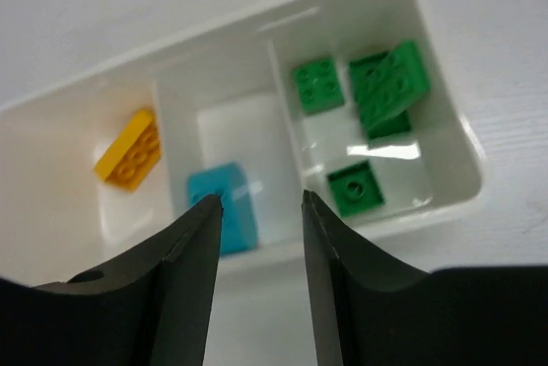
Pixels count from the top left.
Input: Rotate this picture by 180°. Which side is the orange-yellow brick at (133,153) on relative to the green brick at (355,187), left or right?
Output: right
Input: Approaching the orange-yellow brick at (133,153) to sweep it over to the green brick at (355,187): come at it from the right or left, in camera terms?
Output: left
